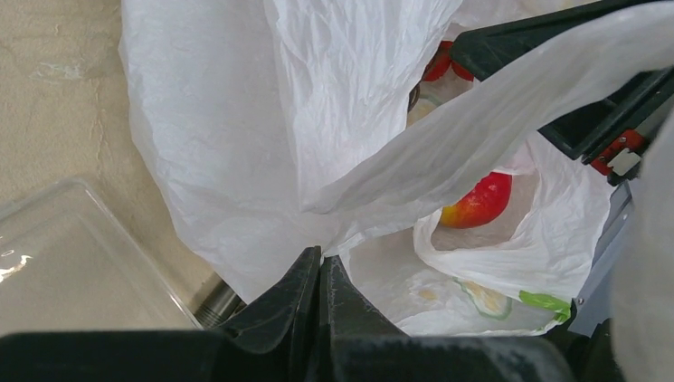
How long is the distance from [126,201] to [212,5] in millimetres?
132

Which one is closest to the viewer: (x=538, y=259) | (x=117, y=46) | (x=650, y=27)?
(x=650, y=27)

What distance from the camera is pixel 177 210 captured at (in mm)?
229

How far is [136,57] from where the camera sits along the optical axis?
8.86 inches

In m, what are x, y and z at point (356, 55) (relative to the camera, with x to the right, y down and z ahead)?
(0.011, -0.074, 0.212)

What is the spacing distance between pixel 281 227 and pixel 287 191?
0.022 meters

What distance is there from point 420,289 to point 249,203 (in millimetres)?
126

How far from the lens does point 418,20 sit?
21.5 centimetres

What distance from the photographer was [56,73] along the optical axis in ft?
0.723

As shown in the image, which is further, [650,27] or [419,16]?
[419,16]

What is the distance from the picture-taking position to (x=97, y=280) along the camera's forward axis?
22.7 centimetres

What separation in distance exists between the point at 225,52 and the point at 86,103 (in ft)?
0.284

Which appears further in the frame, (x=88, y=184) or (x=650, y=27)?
(x=88, y=184)

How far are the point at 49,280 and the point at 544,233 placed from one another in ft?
0.997

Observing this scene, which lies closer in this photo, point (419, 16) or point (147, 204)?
point (419, 16)

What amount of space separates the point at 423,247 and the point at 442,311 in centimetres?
4.6

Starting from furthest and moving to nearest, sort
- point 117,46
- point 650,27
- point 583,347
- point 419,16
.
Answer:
point 583,347, point 117,46, point 419,16, point 650,27

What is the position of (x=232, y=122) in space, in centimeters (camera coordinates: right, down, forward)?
(-6.6, -4.3, 24.4)

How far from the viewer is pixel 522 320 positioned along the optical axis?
10.35 inches

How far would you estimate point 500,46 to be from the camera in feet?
0.568

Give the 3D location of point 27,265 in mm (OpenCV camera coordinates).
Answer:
(-169, 41, 212)

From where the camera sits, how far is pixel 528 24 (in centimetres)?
16.4

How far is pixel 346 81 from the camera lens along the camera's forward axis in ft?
0.690
